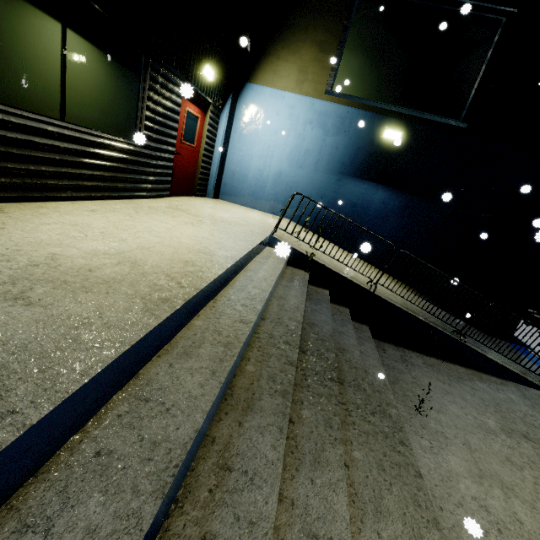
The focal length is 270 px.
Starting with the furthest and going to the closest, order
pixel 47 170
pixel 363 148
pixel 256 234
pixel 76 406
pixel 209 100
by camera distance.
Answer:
pixel 363 148 → pixel 209 100 → pixel 256 234 → pixel 47 170 → pixel 76 406

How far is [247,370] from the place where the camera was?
232 cm

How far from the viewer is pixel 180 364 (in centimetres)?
181

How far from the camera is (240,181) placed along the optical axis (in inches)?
347

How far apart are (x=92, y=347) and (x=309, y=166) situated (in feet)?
26.5

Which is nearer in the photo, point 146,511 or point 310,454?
point 146,511

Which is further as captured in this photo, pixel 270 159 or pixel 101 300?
pixel 270 159

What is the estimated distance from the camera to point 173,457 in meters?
1.24

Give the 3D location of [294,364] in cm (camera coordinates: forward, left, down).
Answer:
(257, -23, 90)

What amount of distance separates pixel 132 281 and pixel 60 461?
50.7 inches

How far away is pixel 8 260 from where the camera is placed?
1.98 metres

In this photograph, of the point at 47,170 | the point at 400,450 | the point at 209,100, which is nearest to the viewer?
the point at 400,450

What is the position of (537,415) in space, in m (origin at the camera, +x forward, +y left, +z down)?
(4.58, -4.53, 2.47)

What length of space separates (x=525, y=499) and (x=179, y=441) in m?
4.03

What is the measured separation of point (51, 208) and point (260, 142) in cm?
641

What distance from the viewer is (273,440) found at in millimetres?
1763

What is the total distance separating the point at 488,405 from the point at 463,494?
2.28m

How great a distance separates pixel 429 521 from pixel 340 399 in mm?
1140

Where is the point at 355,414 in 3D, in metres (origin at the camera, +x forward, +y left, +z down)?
(2.85, -0.90, 1.53)

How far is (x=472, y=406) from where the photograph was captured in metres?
4.35

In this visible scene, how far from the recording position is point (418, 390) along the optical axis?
4.38m

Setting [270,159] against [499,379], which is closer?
[499,379]

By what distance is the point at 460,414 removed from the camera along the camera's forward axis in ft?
13.4
